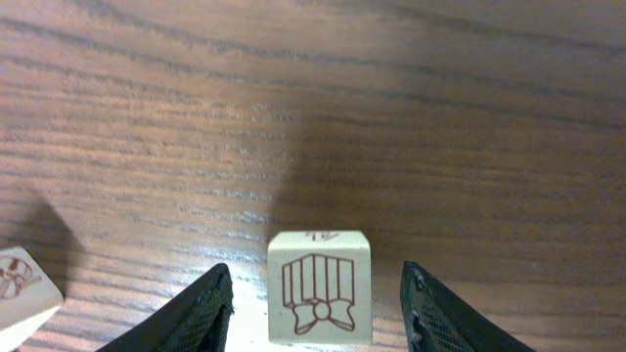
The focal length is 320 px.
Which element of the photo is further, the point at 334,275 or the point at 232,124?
the point at 232,124

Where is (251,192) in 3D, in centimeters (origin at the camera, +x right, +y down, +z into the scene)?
(-2.3, 0.7, 12.4)

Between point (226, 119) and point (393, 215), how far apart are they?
0.247 ft

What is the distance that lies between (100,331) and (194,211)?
0.201ft

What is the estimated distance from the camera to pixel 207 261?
0.124m

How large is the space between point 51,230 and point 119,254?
1.21 inches

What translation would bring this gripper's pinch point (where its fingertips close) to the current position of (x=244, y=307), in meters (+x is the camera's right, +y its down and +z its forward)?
(-0.025, 0.017, 0.028)

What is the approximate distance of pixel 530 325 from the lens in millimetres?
117

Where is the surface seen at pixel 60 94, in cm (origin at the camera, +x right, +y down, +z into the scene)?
(-10.4, -3.3, 13.0)

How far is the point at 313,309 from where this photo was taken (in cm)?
9.1

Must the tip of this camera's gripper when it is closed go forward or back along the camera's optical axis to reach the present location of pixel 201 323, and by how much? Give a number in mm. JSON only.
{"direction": "back", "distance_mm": 22}

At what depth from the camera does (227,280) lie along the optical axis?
0.093 m

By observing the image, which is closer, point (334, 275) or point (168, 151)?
point (334, 275)

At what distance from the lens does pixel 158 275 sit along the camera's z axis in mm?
125

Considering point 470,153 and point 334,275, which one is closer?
point 334,275

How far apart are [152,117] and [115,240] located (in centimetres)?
5.1

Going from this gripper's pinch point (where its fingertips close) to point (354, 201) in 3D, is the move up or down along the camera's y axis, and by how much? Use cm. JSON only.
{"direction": "up", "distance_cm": 2.4}

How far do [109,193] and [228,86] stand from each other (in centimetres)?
6.5

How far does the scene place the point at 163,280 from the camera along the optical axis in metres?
0.125

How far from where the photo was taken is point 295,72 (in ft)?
0.411

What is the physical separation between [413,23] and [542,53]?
0.165 ft

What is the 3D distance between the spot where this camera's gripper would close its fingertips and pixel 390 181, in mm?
52

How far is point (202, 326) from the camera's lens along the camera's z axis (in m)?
0.074

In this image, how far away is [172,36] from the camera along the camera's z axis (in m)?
0.128

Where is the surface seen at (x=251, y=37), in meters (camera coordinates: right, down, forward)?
(-0.023, -0.055, 0.127)
